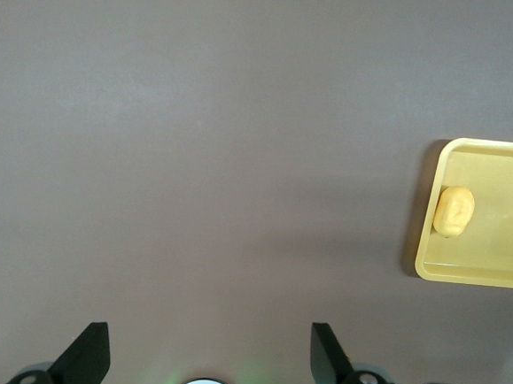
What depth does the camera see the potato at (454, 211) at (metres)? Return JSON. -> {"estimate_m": 0.592}
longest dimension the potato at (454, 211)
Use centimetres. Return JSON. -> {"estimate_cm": 9.2}
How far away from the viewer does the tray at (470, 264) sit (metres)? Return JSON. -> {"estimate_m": 0.650}
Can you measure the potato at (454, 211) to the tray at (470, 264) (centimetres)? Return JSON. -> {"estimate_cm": 13.6}
